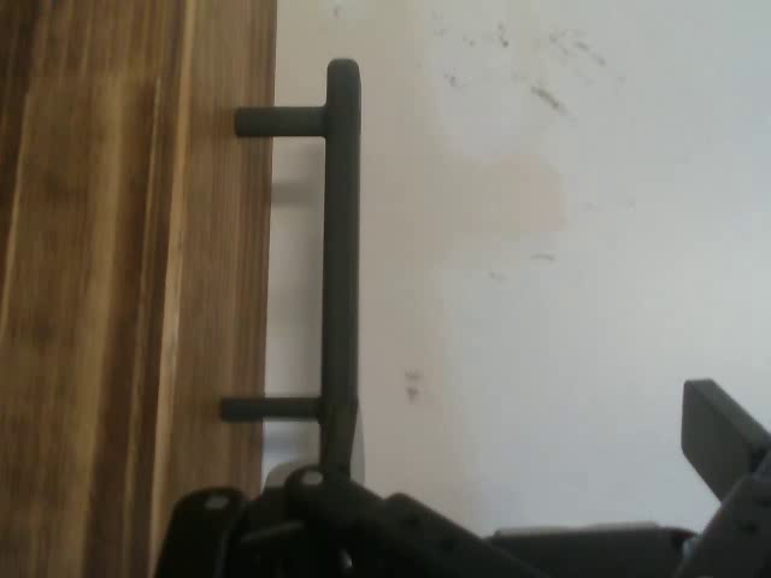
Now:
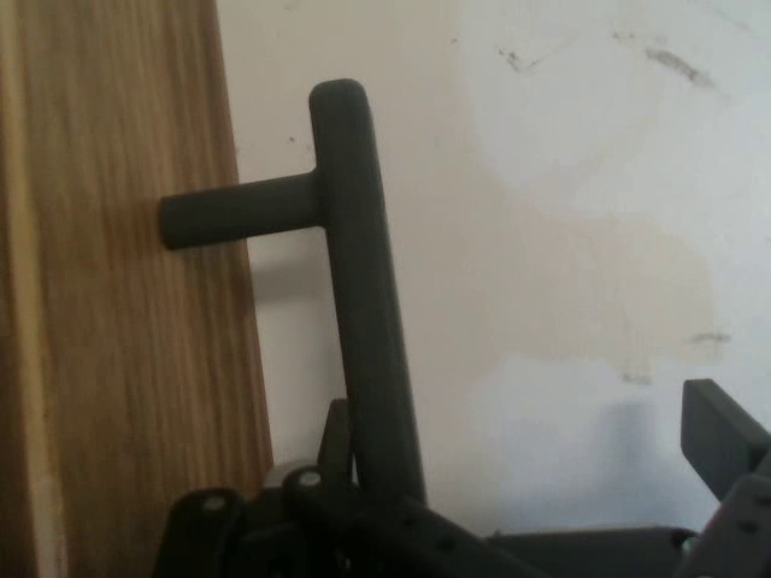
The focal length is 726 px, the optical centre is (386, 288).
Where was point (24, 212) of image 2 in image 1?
[189, 79]
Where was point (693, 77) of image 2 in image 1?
[555, 107]
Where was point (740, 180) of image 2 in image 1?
[573, 168]
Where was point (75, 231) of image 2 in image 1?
[204, 100]
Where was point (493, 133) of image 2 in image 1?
[434, 122]
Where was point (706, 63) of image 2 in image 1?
[565, 99]
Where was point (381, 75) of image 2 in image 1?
[372, 78]
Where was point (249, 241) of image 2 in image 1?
[274, 165]
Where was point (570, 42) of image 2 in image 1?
[488, 76]
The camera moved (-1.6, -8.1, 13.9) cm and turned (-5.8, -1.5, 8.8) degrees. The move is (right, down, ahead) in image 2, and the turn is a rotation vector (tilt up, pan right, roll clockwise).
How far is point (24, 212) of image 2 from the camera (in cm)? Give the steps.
In image 1: (189, 79)
Lens distortion: small
Corrected for the turn = (189, 79) rotated by (5.8, 1.5, -8.8) degrees = (167, 31)
Shift in y = 31 - 212 = -181 px
Pixels from centre = 31 - 288 = -257 px
Depth = (focal length · move down - pixels from centre · move ahead) / shift = (726 · (-8.1) - (-257) · 13.9) / (-181) = (-5880.6 - (-3572.3)) / (-181) = -2308.3 / (-181) = 12.8 cm
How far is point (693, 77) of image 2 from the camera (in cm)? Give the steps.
In image 1: (555, 107)
Lens distortion: small
Corrected for the turn = (555, 107) rotated by (5.8, 1.5, -8.8) degrees = (544, -1)
Shift in x = 544 - 693 = -149 px
Pixels from centre = 544 - 386 = 158 px
Depth = (focal length · move right - pixels from centre · move ahead) / shift = (726 · (-1.6) - 158 · 13.9) / (-149) = (-1161.6 - 2196.2) / (-149) = -3357.8 / (-149) = 22.5 cm
